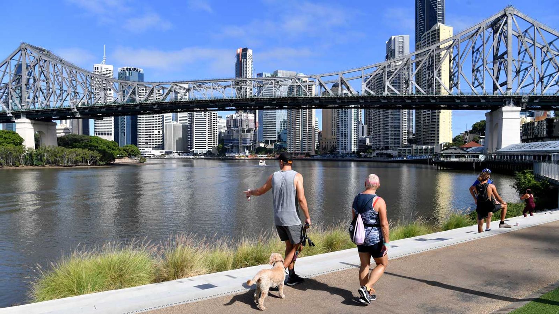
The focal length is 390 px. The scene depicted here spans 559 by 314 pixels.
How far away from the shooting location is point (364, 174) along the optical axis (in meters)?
63.6

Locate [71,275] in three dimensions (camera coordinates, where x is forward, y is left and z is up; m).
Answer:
(7.22, 3.82, -2.18)

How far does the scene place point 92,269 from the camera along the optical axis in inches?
304

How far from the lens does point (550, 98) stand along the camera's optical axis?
66312 millimetres

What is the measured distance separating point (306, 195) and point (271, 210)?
28.4ft

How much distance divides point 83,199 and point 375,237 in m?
29.7

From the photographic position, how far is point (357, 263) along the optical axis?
757 centimetres

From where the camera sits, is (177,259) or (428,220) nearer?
(177,259)

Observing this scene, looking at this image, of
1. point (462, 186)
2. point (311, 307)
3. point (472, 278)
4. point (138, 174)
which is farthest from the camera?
point (138, 174)

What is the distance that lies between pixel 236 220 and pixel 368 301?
15.3 m

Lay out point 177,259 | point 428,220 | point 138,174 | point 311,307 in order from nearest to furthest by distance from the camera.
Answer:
point 311,307 < point 177,259 < point 428,220 < point 138,174

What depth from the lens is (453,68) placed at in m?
72.8

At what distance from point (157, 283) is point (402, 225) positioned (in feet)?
33.2

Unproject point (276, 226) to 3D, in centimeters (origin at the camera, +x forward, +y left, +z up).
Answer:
(661, 4, -118)

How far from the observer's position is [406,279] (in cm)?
659

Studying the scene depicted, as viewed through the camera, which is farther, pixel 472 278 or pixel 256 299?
pixel 472 278

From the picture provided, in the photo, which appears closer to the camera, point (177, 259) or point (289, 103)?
point (177, 259)

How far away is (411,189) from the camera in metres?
37.3

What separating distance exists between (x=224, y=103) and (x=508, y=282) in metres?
71.2

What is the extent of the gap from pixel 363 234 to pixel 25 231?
17.8 m

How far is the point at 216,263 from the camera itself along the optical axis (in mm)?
8320

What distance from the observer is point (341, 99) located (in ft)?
237

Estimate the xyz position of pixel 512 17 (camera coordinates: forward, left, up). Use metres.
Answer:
(67.25, -39.84, 23.98)
